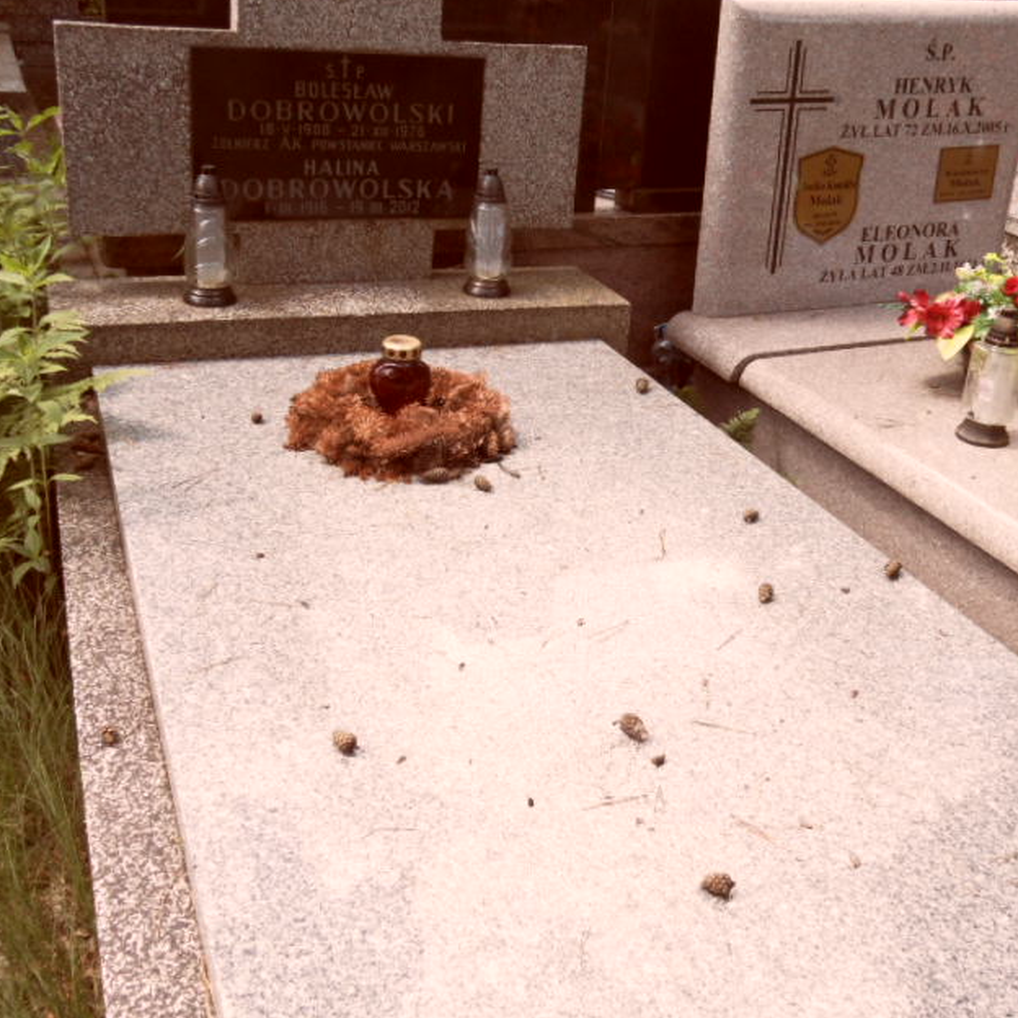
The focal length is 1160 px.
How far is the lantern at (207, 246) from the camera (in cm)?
208.7
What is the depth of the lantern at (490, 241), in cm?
229.6
